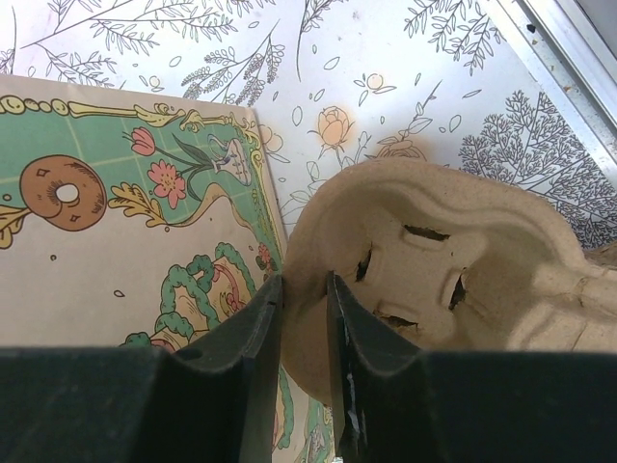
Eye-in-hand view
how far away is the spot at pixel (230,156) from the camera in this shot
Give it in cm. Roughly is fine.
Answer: about 16 cm
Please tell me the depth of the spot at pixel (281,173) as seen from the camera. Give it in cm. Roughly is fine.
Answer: about 21 cm
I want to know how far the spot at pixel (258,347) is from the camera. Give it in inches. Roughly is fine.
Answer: about 3 in
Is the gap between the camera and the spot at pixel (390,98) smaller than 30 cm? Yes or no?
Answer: yes
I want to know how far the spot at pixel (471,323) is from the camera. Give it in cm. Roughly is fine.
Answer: about 18 cm
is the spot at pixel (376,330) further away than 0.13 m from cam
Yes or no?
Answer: no
